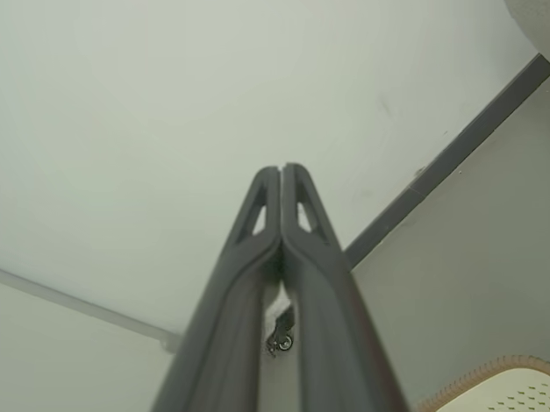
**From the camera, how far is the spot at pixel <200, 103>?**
Approximately 77.2 cm.

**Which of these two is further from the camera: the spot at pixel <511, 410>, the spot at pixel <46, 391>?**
the spot at pixel <46, 391>

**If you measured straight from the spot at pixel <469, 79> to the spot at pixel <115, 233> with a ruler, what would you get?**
~78.5 cm

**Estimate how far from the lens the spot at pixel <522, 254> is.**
The spot at pixel <522, 254> sits about 67.1 cm away.

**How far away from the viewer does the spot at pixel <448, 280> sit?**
Somewhere near 77.1 cm.

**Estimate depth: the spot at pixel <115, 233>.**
The depth is 96.2 cm.

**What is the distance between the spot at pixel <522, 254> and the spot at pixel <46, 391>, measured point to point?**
Looks like 94.4 cm.

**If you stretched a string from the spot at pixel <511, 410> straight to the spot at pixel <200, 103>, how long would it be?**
roughly 64.6 cm

